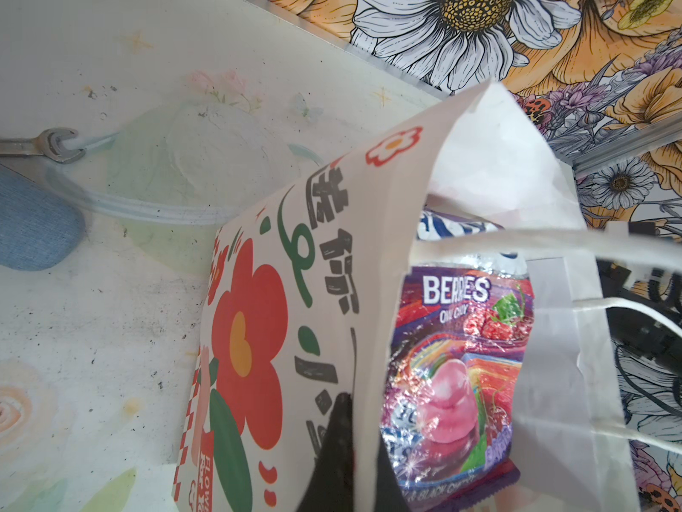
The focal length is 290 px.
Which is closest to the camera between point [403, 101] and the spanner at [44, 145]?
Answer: The spanner at [44, 145] is closest.
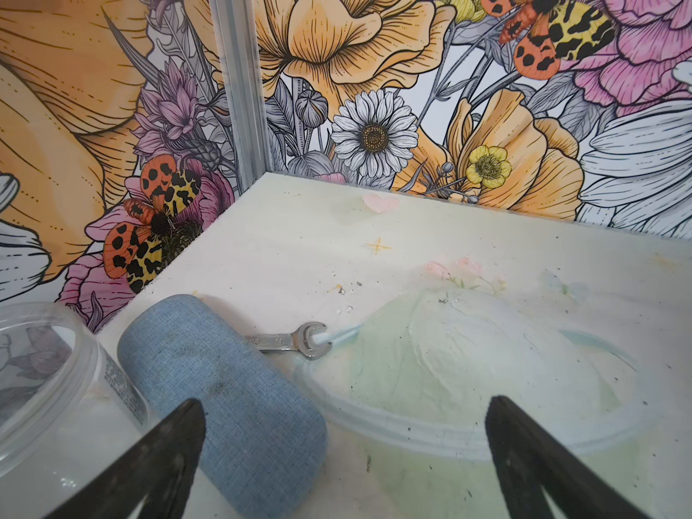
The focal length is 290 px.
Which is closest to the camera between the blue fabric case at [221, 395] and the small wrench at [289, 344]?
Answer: The blue fabric case is closest.
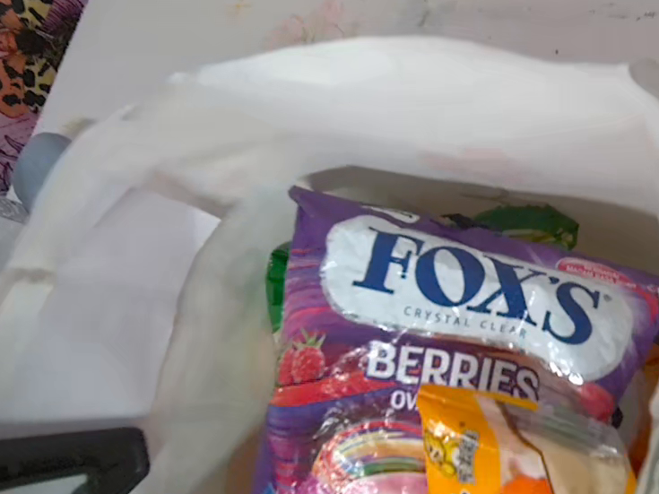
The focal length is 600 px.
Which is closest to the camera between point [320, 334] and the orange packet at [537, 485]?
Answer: The orange packet at [537, 485] is closest.
